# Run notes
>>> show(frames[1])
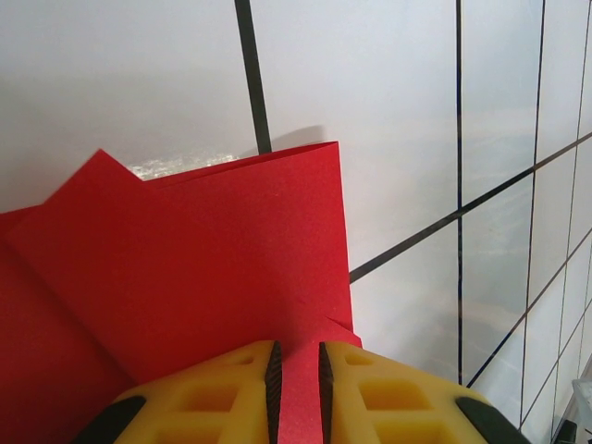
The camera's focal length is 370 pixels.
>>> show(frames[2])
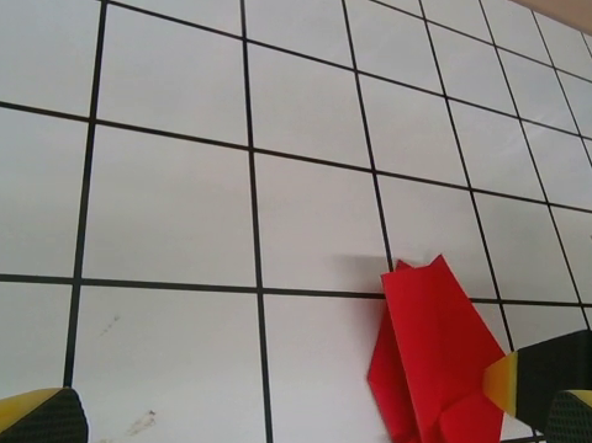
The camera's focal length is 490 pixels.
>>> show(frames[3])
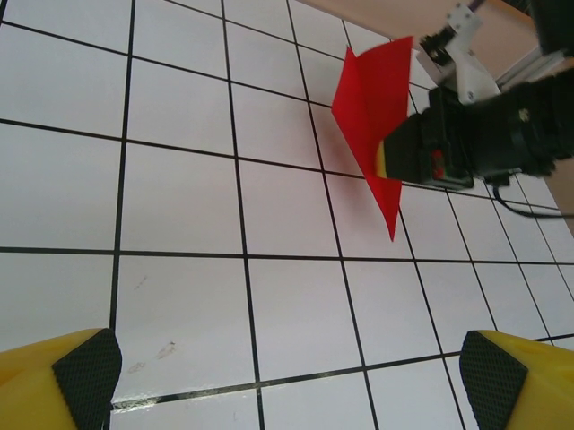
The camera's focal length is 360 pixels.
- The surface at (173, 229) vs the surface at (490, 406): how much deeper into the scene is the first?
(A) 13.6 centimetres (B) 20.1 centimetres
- B
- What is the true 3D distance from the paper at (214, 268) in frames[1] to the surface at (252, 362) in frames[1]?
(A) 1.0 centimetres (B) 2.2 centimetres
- B
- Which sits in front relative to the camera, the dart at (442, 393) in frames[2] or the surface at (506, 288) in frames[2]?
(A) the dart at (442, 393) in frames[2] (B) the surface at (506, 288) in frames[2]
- A
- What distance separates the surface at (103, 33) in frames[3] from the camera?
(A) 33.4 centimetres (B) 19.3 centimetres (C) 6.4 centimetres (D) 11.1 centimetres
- A
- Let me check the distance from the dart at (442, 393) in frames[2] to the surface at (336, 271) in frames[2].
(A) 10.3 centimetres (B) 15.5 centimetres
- A
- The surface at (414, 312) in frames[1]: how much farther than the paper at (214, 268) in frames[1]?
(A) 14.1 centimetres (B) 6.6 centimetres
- B
